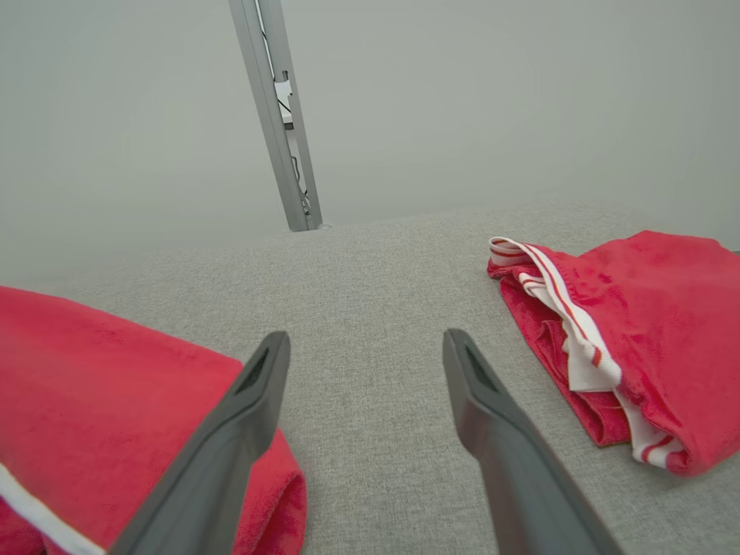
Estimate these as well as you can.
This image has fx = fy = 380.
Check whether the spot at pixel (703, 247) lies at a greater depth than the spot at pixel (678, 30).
no

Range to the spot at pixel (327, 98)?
64.2cm or so.

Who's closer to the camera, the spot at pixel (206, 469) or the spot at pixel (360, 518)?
It's the spot at pixel (206, 469).

